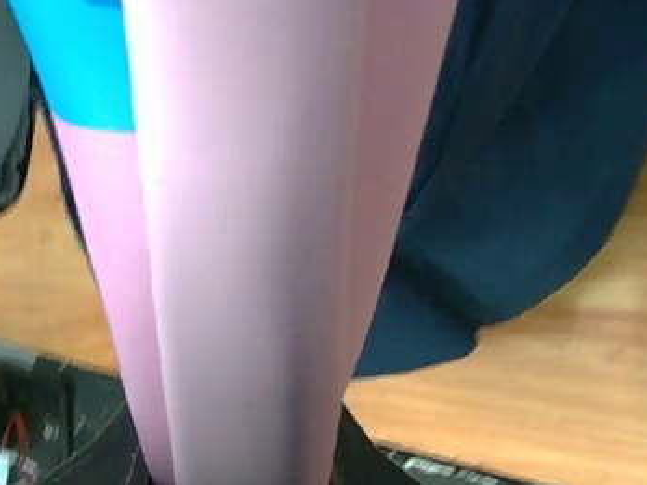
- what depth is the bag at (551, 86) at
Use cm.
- about 24.1 cm
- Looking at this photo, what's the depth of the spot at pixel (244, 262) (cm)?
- about 6.1 cm
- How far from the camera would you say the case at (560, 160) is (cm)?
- about 24.5 cm
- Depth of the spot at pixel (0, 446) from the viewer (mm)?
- about 565 mm
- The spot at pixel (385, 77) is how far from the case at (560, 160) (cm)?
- about 19.0 cm
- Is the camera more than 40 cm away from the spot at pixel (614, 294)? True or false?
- false
